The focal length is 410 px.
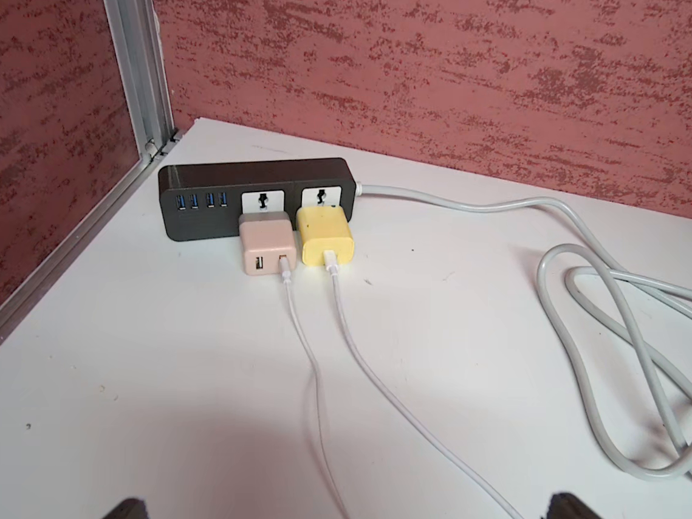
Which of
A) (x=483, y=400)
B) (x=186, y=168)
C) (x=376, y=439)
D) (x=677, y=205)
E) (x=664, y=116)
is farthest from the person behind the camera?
(x=677, y=205)

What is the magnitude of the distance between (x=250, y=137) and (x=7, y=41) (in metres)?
0.219

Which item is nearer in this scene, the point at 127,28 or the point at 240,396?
the point at 240,396

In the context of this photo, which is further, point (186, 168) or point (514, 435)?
point (186, 168)

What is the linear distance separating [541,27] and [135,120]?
1.404 feet

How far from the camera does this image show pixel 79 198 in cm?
40.9

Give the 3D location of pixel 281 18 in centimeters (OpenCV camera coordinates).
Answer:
(-6.4, -22.0, 41.6)

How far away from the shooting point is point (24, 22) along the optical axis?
0.317m

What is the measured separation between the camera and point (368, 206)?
1.340 feet

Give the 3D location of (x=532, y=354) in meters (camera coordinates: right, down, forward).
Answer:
(0.140, 0.068, 0.304)

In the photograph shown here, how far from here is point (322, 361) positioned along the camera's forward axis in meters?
0.277

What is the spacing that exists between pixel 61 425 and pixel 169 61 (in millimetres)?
373

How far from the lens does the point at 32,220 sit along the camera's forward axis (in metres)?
0.352

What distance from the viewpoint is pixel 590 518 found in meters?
0.080

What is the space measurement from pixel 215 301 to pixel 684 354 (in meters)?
0.371

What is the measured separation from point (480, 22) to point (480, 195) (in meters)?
0.154

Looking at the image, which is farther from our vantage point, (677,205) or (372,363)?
(677,205)

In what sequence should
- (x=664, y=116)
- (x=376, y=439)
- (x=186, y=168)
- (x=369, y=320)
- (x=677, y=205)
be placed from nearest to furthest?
(x=376, y=439) < (x=369, y=320) < (x=186, y=168) < (x=664, y=116) < (x=677, y=205)

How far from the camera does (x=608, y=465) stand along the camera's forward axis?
0.250 metres

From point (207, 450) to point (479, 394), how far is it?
17.6cm

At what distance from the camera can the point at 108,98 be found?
427 millimetres

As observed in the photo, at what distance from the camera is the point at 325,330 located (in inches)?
11.62

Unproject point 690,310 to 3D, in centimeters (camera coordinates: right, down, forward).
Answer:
(30.2, 4.3, 35.6)
